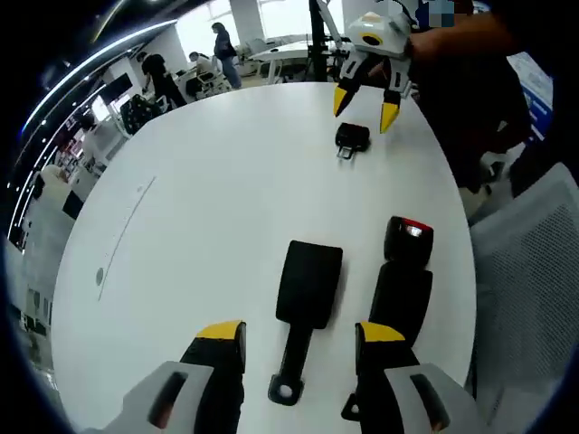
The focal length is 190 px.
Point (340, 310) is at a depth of 17.4 centimeters.
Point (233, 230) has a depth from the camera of 23.7 centimeters.
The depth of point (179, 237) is 24.3 centimeters.
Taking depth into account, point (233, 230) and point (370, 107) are 43.0 centimeters apart.
